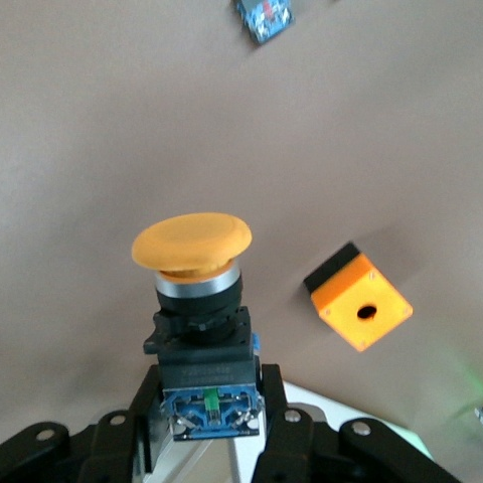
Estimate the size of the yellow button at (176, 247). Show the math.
Physical size ≈ 3.9 cm
Endpoints: (132, 255), (251, 235)
Apparent size = √((251 - 132)² + (255 - 235)²) = 121 px
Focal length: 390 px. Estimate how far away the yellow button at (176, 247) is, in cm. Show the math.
Depth = focal length · physical size / apparent size = 390 · 3.9 / 121 = 12.6 cm
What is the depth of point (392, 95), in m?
0.365
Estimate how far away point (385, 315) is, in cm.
40.7
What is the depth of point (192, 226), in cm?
13.5
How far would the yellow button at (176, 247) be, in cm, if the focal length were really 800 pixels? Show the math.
Depth = focal length · physical size / apparent size = 800 · 3.9 / 121 = 25.8 cm
